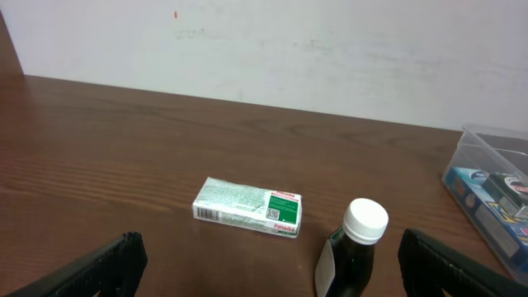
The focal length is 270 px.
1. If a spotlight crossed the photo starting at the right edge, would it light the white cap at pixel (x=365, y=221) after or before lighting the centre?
before
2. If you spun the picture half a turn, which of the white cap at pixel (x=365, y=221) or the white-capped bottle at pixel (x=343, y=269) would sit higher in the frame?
the white-capped bottle
